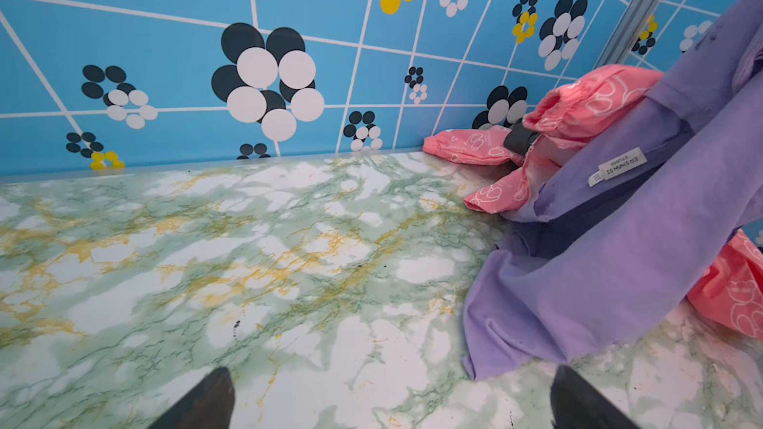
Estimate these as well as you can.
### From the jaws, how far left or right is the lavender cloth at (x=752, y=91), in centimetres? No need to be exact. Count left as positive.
-25

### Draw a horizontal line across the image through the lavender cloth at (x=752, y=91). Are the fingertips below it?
yes

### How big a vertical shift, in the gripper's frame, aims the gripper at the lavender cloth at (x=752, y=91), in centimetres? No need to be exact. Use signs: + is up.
5

